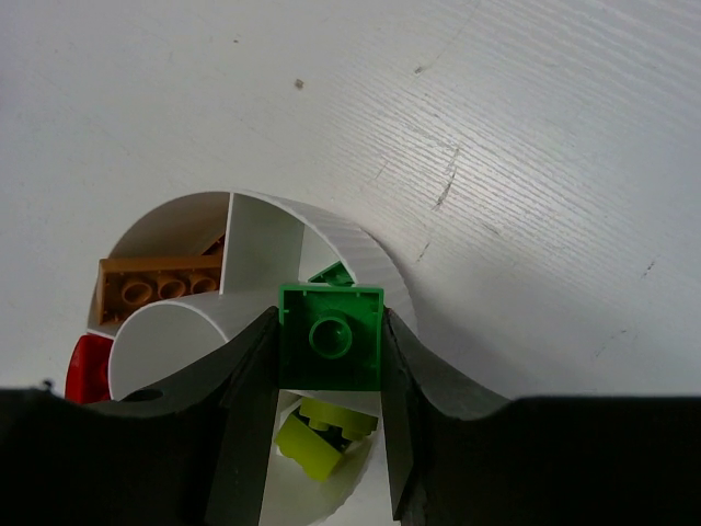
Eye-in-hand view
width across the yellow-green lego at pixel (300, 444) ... 0.017 m.
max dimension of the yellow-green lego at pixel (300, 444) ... 0.031 m.
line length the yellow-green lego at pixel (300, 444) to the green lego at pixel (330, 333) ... 0.096 m.
